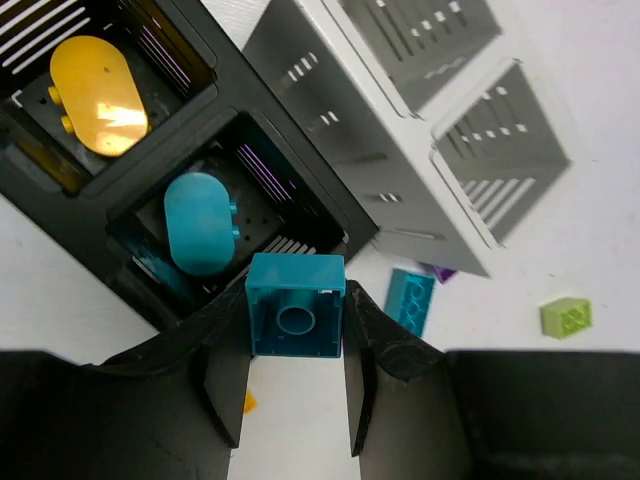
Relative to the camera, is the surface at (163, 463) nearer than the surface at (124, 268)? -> Yep.
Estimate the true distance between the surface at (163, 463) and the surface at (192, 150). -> Best guess: 12.5 cm.
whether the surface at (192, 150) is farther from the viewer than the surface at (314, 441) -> Nope.
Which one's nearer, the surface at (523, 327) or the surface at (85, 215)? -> The surface at (85, 215) is in front.
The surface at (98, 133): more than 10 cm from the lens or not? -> Yep.
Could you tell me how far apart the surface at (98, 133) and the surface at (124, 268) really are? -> Roughly 9.7 cm.
